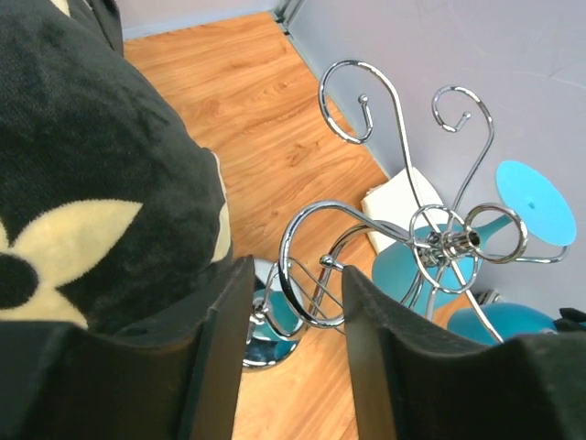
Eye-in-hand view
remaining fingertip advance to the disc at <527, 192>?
0.109 metres
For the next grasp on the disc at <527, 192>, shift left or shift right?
right
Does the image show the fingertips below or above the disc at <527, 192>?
below
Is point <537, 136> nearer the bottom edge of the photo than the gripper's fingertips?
no
